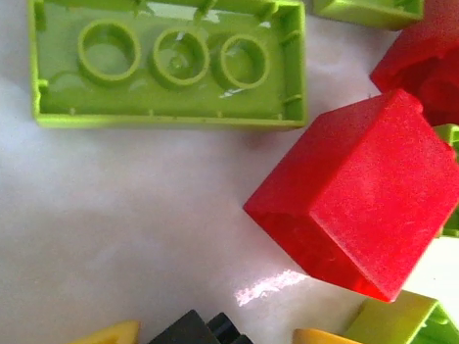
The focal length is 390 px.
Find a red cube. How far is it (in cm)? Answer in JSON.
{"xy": [357, 199], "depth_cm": 8.3}
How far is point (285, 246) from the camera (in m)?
0.11
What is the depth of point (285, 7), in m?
0.10
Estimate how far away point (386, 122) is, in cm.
8.5
